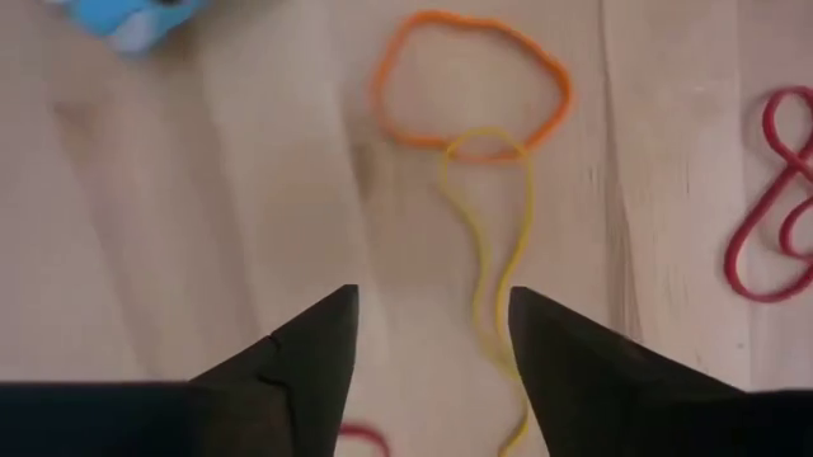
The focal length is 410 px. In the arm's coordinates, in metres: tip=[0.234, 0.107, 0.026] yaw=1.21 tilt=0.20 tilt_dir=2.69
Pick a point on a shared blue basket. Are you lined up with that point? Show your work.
Shared blue basket: at (131, 23)
Spot straight below the gripper: (430, 264)
Error right in the picture ≈ -0.086 m
Error up in the picture ≈ 0.074 m
Picture right, in the arm's axes = (cos(yaw), sin(yaw)) = (cos(1.21), sin(1.21)) = (0.353, 0.936)
Picture up, in the arm's axes = (-sin(yaw), cos(yaw)) = (-0.936, 0.353)
Move = error right * picture right + error up * picture up = -0.086 * (0.353, 0.936) + 0.074 * (-0.936, 0.353) = (-0.100, -0.054) m
New position = tip + move = (0.234, 0.107) + (-0.100, -0.054) = (0.134, 0.053) m
Length of the move = sqrt((-0.100)^2 + (-0.054)^2) = 0.114 m
Lined up (within 0.02 m)? 0.114 >= 0.02, so no
